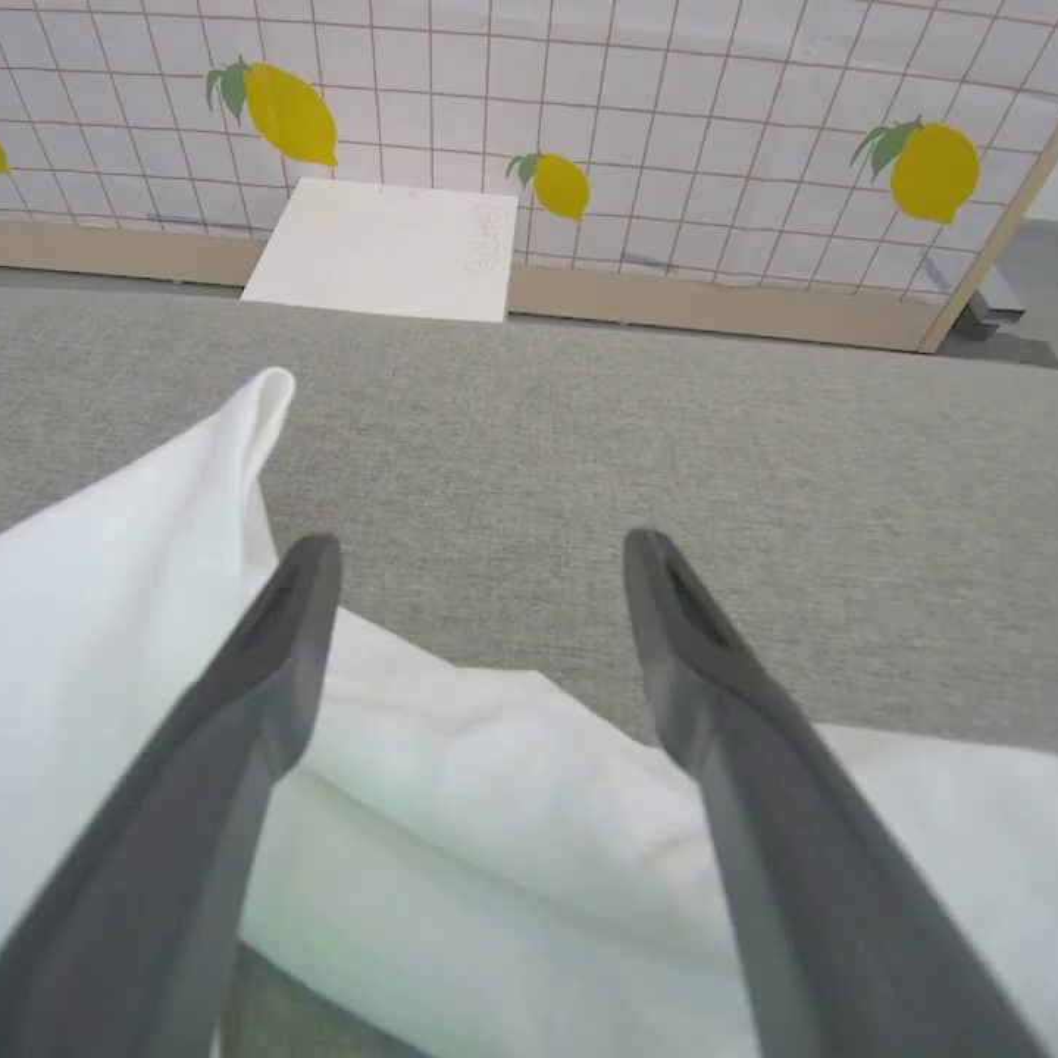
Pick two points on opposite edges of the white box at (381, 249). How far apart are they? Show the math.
Actual size ≈ 22.1 cm
Opposite edges: (268, 239), (510, 261)
Apparent size = sqrt((510 - 268)^2 + (261 - 239)^2) = 243 px
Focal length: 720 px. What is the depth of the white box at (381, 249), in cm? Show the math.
Distance = focal length * actual size / apparent size = 720 * 22.1 / 243 = 65.5 cm
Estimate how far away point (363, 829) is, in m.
0.130
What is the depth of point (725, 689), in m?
0.078
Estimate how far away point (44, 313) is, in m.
0.253
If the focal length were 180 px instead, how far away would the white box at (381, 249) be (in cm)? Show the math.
Distance = focal length * actual size / apparent size = 180 * 22.1 / 243 = 16.4 cm
